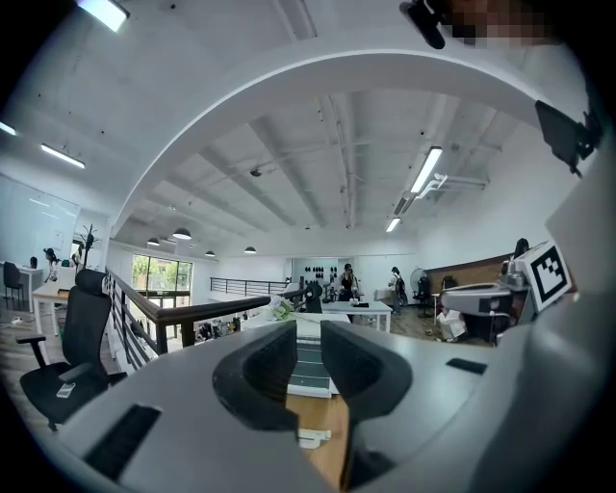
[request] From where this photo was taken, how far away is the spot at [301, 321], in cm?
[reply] From the viewpoint of this photo, the spot at [301, 321] is 58.7 cm away.
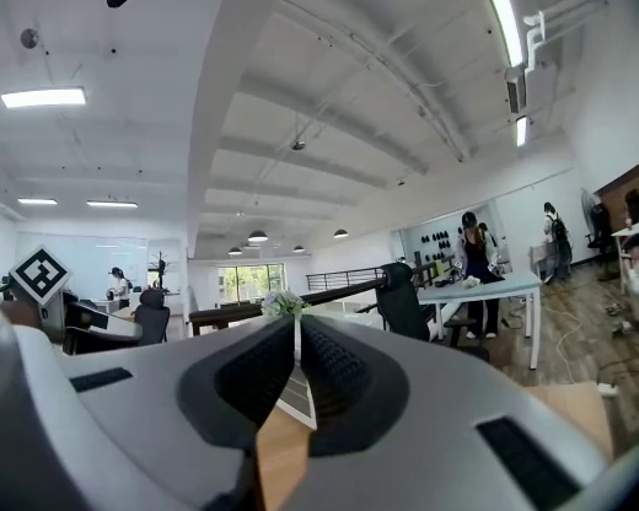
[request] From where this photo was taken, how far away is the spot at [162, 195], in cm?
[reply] From the viewpoint of this photo, the spot at [162, 195] is 419.6 cm away.
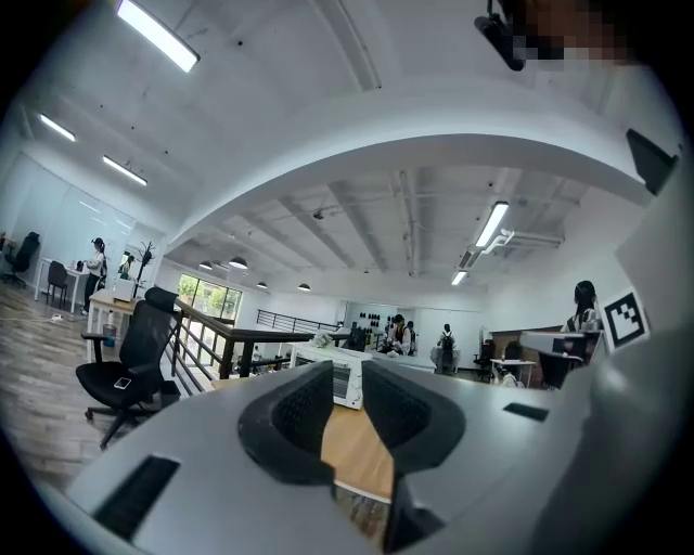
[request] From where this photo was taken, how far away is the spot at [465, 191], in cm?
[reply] From the viewpoint of this photo, the spot at [465, 191] is 229.8 cm away.
